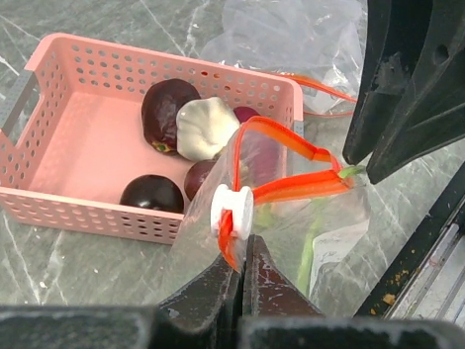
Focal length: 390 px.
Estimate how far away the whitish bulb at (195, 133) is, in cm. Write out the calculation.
True span ~ 7.7 cm
Endpoints: (178, 152), (225, 104)
Span in the image = sqrt((225 - 178)**2 + (152 - 104)**2) = 67 px
Depth = focal length * true span / span in the image = 390 * 7.7 / 67 = 44.8 cm
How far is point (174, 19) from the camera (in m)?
0.610
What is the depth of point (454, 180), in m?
0.563
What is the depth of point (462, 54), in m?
0.201
